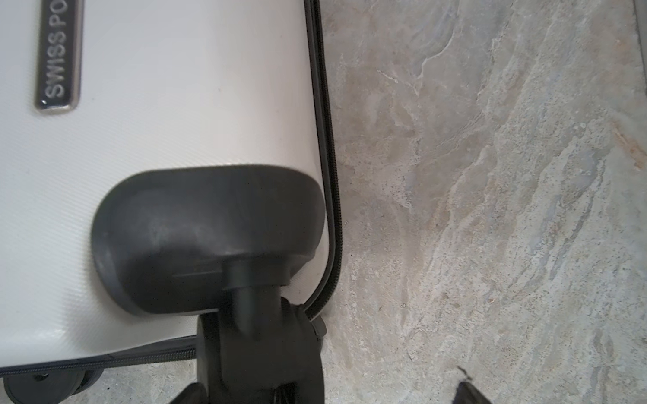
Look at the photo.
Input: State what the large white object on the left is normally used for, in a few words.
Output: carrying belongings when travelling
Input: What distance separates the glossy badge at 58,42 from the camera? Use m. Leave out the unit.
Output: 0.120
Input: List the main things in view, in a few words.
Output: white suitcase, black gripper, stone-patterned floor
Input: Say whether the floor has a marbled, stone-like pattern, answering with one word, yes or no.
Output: yes
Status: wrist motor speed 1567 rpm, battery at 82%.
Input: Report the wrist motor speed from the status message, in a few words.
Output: 1567 rpm
Input: Pick the nearer of the spot at pixel 152,386 and the spot at pixel 63,234.
Output: spot at pixel 63,234
Input: Which is the more distant of the spot at pixel 191,194 and the spot at pixel 364,262?
Output: spot at pixel 364,262
